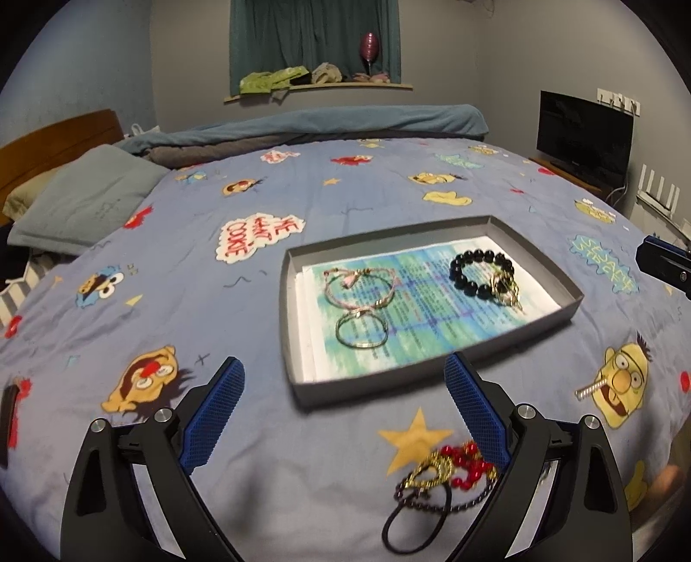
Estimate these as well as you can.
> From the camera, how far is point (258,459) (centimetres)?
I'd estimate 15.1 centimetres.
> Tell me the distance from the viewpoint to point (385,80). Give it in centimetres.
The depth is 186.4 centimetres.
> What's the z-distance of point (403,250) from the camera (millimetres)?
Around 341 millimetres.
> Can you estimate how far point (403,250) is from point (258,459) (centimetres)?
roughly 28.8 centimetres
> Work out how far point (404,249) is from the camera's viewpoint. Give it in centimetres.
34.2 centimetres.
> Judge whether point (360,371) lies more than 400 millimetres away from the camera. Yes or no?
no
